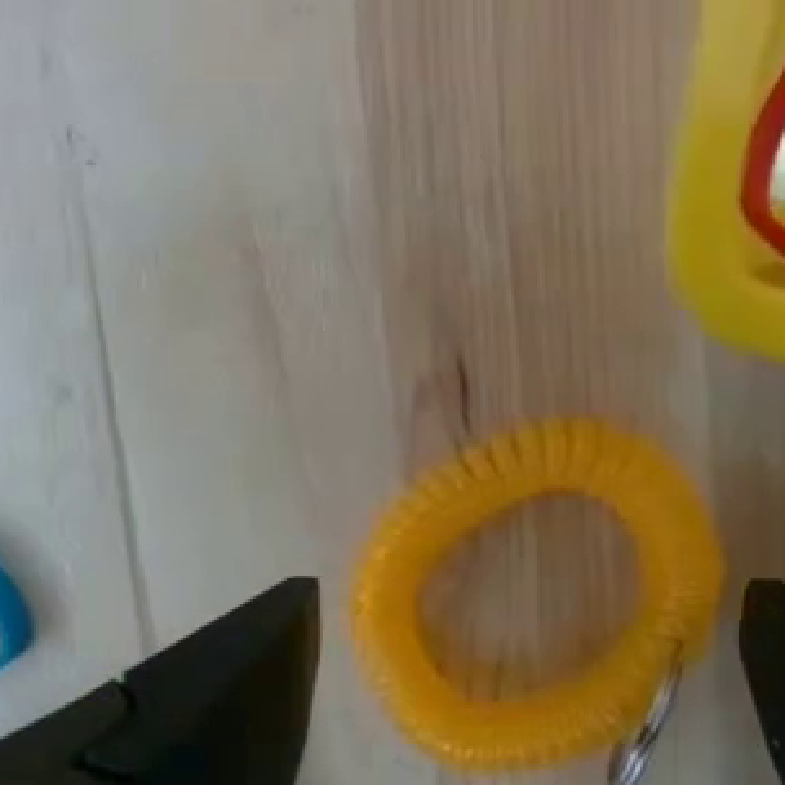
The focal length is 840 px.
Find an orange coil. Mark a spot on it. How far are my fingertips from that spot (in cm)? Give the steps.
Where the fingertips would meet: at (532, 609), depth ≈ 10.9 cm
Orange coil: at (546, 726), depth ≈ 12.2 cm
Forward = object depth − fingertip depth = 12.2 − 10.9 = 1.3 cm
Right of the fingertips ≈ 0.3 cm
Down from the fingertips ≈ 1.9 cm
Straight-line distance = √(forward² + right² + down²) = √(1.3² + 0.3² + 1.9²) = 2.3 cm
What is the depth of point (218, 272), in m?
0.12
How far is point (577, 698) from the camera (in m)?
0.12
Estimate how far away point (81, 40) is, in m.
0.12
